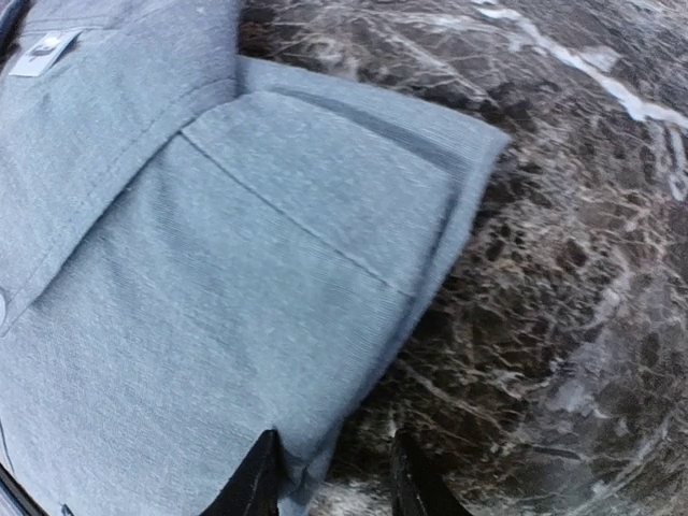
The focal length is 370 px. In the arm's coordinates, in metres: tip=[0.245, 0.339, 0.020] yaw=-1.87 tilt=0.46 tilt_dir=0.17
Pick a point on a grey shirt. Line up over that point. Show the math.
Grey shirt: pixel (232, 230)
Where the gripper would land: (335, 445)
Gap right in the image ≈ -0.024 m
Gap up in the image ≈ 0.060 m
Image right, in the arm's axes = (cos(yaw), sin(yaw)) = (cos(-1.87), sin(-1.87)) = (-0.295, -0.956)
Image up, in the arm's axes = (-sin(yaw), cos(yaw)) = (0.956, -0.295)
Move = gap right * image right + gap up * image up = -0.024 * (-0.295, -0.956) + 0.060 * (0.956, -0.295) = (0.064, 0.005) m
Target = tip + move = (0.245, 0.339) + (0.064, 0.005) = (0.309, 0.344) m
Distance to move = sqrt(0.064^2 + 0.005^2) = 0.064 m
Already lined up (within 0.02 m)? 0.064 >= 0.02, so no
